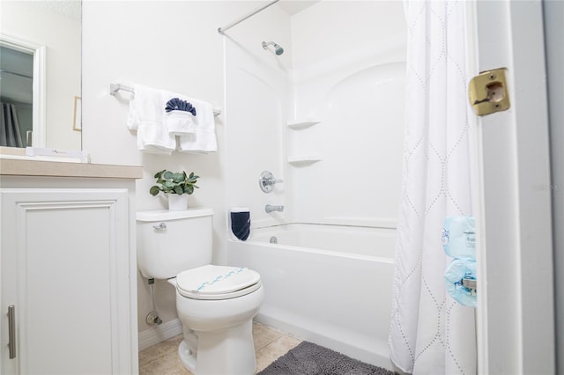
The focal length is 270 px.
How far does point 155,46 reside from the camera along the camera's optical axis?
1.56 metres

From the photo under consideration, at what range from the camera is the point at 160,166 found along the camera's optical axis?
5.08 ft

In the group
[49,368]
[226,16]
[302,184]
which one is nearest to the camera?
[49,368]

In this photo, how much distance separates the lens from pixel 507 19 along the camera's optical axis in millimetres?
312

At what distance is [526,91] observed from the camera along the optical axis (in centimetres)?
30

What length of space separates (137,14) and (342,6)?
1.58 m

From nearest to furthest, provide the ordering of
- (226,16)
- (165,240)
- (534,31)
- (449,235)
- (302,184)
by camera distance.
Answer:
(534,31), (449,235), (165,240), (226,16), (302,184)

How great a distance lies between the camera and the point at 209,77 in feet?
6.03

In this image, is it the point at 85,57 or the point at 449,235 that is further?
the point at 85,57

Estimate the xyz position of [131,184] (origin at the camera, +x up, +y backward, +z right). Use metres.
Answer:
(0.01, -0.92, -0.51)

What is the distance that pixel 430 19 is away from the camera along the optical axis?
106 cm

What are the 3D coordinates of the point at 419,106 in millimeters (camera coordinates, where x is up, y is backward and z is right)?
(313, -1047, 535)

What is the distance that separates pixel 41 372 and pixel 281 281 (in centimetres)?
106

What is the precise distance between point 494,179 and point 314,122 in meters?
2.13

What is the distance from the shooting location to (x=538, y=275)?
0.30m

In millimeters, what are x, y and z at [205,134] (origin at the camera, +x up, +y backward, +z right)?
(318, -1612, -455)

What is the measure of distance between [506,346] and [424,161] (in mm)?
849

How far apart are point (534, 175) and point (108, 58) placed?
1694 millimetres

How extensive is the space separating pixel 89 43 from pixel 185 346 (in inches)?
61.9

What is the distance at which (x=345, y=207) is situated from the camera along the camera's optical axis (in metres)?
2.21

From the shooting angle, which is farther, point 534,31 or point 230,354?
point 230,354

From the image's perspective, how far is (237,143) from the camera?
2.00 m

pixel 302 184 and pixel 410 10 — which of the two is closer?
pixel 410 10
